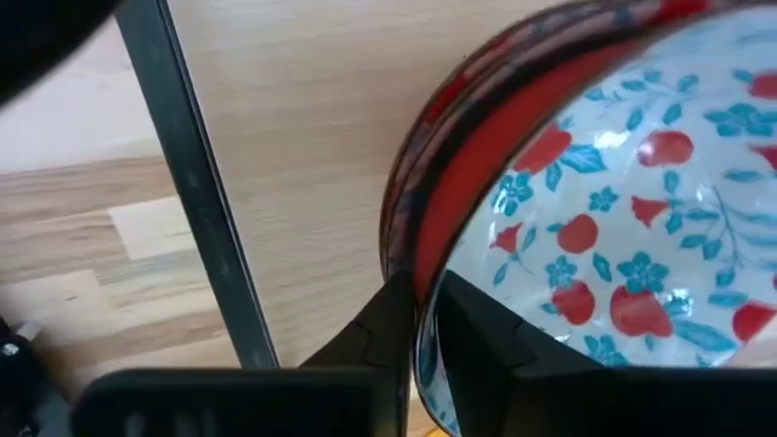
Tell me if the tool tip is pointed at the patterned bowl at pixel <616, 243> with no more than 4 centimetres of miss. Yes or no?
no
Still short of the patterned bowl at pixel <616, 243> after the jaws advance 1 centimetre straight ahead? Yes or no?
yes
